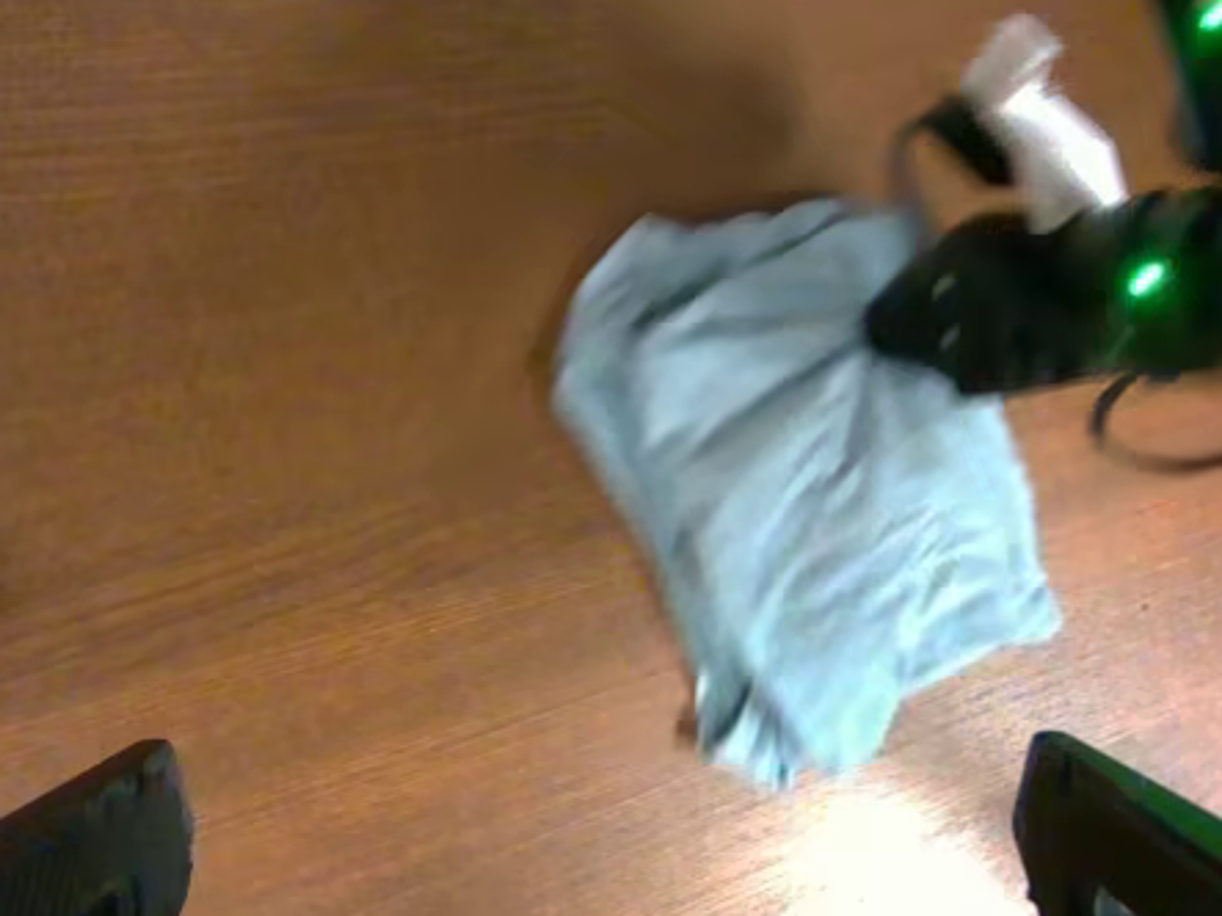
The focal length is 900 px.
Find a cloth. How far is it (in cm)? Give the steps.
Position in the image: (817, 484)
Opposite edges: (703, 228), (901, 698)
Apparent size = √((901 − 703)² + (698 − 228)²) = 510 px
Real size ≈ 22.7 cm
Distance = focal length × real size ÷ apparent size = 900 × 22.7 ÷ 510 = 40.1 cm
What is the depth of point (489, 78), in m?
0.38
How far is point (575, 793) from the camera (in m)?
0.36
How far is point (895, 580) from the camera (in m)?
0.39
